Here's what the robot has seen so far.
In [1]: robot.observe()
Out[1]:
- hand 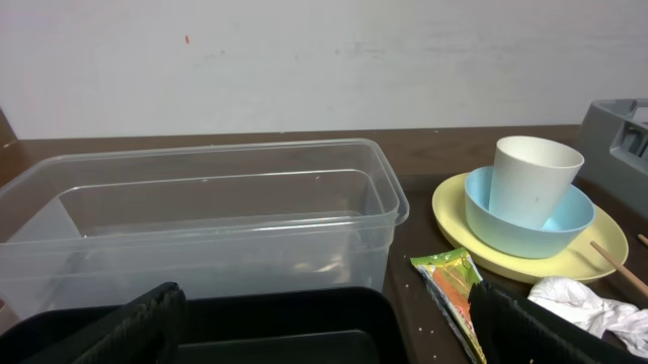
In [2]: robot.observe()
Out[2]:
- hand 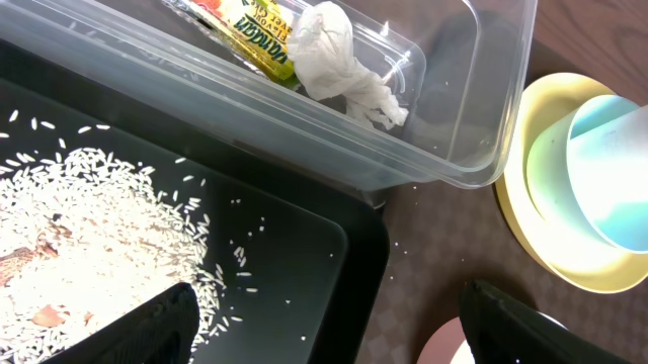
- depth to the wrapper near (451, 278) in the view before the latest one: 0.295 metres
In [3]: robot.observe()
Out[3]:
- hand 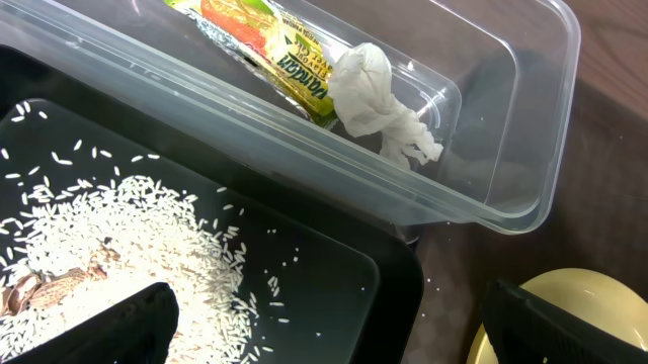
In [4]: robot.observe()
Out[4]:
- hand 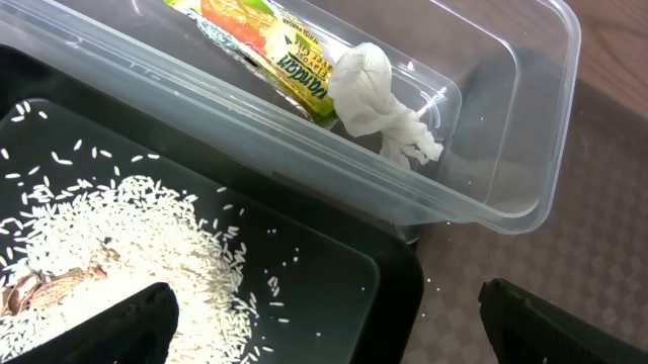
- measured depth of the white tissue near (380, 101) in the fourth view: 0.194 metres
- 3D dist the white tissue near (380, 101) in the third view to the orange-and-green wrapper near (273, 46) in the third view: 0.087 metres
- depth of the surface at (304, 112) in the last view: 0.216 metres
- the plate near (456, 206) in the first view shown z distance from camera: 0.393 metres
